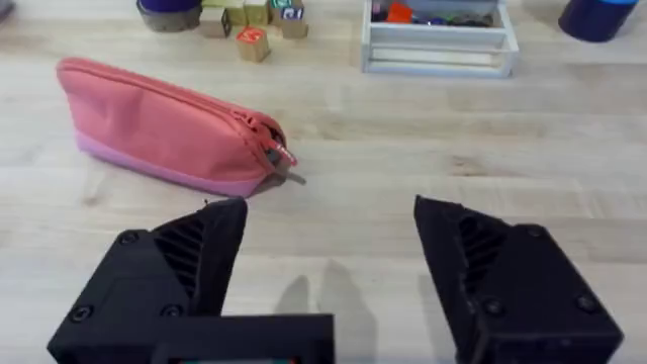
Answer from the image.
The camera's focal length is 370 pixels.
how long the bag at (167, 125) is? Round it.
approx. 9in
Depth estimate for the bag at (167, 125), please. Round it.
approx. 13in
